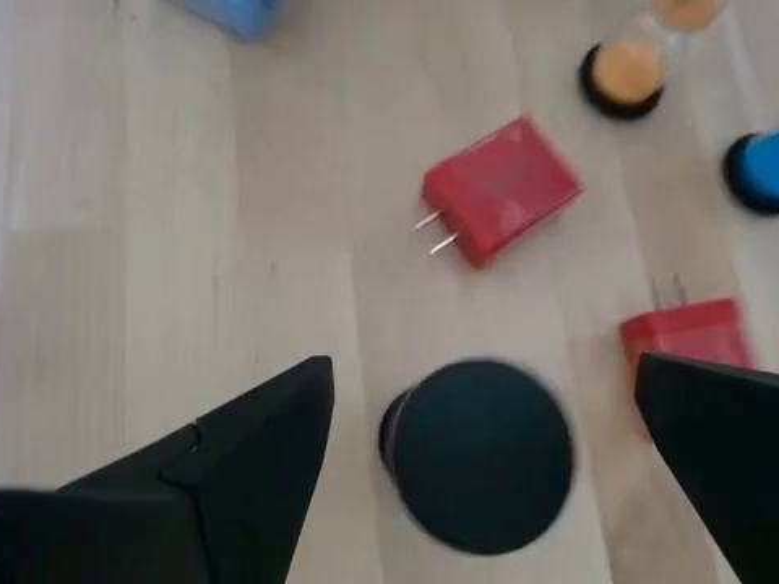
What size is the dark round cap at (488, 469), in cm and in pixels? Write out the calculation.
Actual size ≈ 4.6 cm
Edges: (439, 370), (526, 544)
Apparent size = √((526 − 439)² + (544 − 370)²) = 195 px
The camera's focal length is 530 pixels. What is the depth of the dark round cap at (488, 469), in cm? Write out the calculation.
Depth = focal length × actual size / apparent size = 530 × 4.6 / 195 = 12.5 cm
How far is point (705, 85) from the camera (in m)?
0.29
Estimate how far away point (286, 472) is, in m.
0.08
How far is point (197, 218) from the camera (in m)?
0.23
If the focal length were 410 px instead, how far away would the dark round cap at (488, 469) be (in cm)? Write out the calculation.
Depth = focal length × actual size / apparent size = 410 × 4.6 / 195 = 9.7 cm
